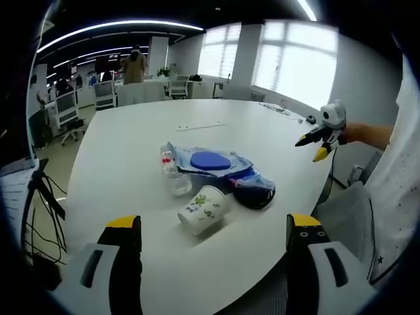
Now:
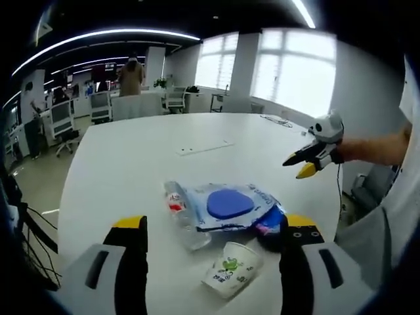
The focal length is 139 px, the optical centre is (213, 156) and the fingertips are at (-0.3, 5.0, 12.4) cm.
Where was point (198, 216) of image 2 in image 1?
[181, 163]
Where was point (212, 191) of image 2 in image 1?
[196, 151]
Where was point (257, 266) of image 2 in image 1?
[225, 208]
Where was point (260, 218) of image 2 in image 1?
[233, 173]
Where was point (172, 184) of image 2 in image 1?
[167, 146]
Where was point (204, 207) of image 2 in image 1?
[188, 160]
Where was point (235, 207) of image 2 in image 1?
[213, 163]
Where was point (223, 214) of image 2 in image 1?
[202, 166]
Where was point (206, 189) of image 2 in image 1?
[192, 150]
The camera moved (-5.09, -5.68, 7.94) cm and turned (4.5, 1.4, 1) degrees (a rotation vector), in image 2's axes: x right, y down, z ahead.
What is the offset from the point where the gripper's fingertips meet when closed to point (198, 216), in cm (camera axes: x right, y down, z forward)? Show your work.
Match in image 1: (181, 163)
Lens distortion: too large to triangulate
Depth ≈ 20.4 cm
Right of the camera ≈ -2.4 cm
Down from the camera ≈ 9.6 cm
From the fingertips = (right, down, depth) − fingertips = (-2.4, 9.6, 20.4) − (-0.3, 5.0, 12.4) = (-2.1, 4.6, 8.0) cm
Between the fingers? no
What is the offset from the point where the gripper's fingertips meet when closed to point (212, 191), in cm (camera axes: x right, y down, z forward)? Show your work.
Match in image 1: (196, 151)
Lens distortion: small
Without the rotation = (196, 151) rotated by (-4.5, -1.4, -1) degrees = (193, 162)
Disparity in y = 162 − 191 = -29 px
Pixels from centre = 162 − 156 = 6 px
Depth = (focal length × move down − pixels from centre × move ahead) / disparity = (139 × (-5.68) − 6 × 7.94) / (-29) = (-789.52 − 47.64) / (-29) = -837.16 / (-29) = 28.9 cm
Right of the camera ≈ -0.3 cm
Down from the camera ≈ 7.5 cm
From the fingertips = (right, down, depth) − fingertips = (-0.3, 7.5, 28.9) − (-0.3, 5.0, 12.4) = (0.0, 2.5, 16.5) cm
Between the fingers? no
